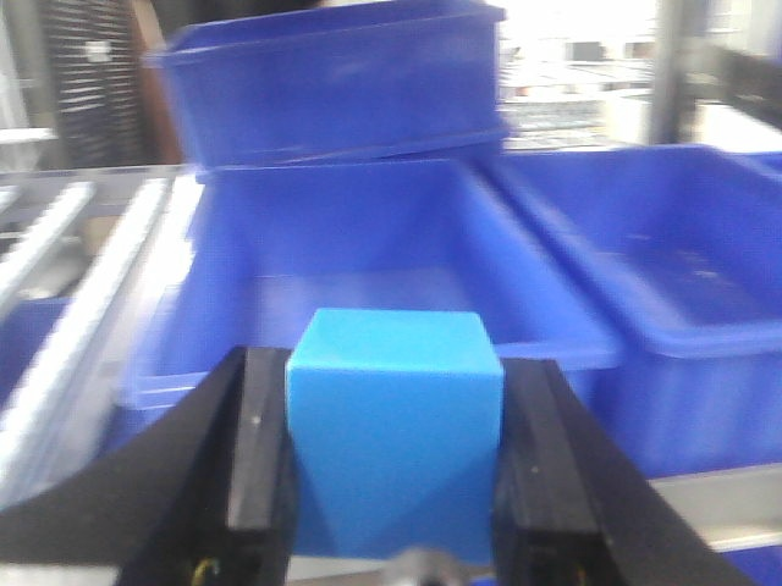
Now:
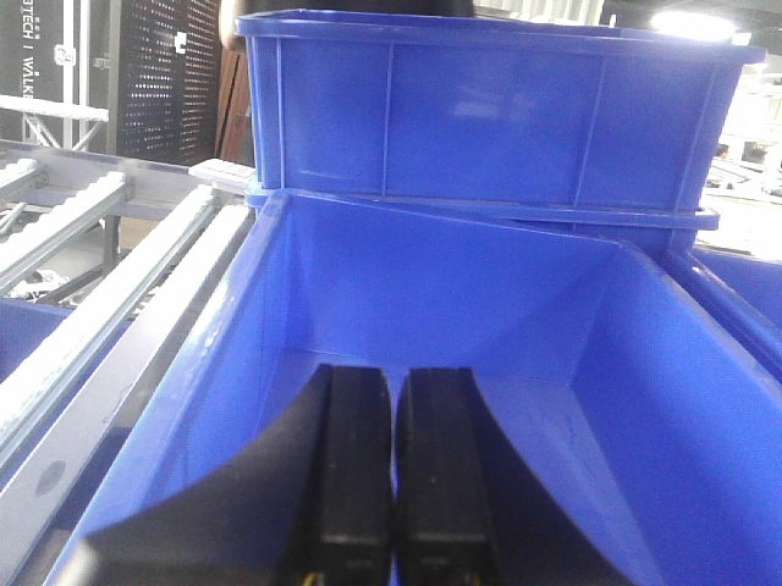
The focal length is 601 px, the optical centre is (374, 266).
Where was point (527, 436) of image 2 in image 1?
[412, 298]
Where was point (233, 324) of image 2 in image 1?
[198, 250]
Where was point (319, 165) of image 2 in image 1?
[236, 146]
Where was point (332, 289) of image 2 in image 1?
[265, 230]
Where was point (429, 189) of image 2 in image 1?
[316, 148]
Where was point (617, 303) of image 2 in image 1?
[455, 199]
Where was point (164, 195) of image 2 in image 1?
[123, 193]
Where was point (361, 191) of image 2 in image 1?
[269, 158]
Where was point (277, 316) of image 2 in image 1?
[230, 254]
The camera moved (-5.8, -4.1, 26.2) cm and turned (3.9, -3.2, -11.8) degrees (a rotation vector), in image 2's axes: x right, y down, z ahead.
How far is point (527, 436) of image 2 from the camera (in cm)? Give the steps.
Same point in image 1: (412, 298)
Lens distortion: small
With the camera's turn undone = (412, 298) rotated by (-3.9, 3.2, 11.8) degrees = (434, 350)
Disparity in x = 434 − 527 = -93 px
Pixels from centre = 434 − 374 = 60 px
Depth = (focal length × move right − pixels from centre × move ahead) / disparity = (601 × (-5.8) − 60 × 26.2) / (-93) = (-3485.8 − 1572) / (-93) = -5057.8 / (-93) = 54.4 cm
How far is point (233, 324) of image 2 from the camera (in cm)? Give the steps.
Same point in image 1: (198, 250)
Lens distortion: small
With the camera's turn undone = (198, 250) rotated by (-3.9, 3.2, 11.8) degrees = (237, 259)
Disparity in y = 259 − 324 = -65 px
Pixels from centre = 259 − 266 = -7 px
Depth = (focal length × move down − pixels from centre × move ahead) / disparity = (601 × (-4.1) − (-7) × 26.2) / (-65) = (-2464.1 − (-183.4)) / (-65) = -2280.7 / (-65) = 35.1 cm
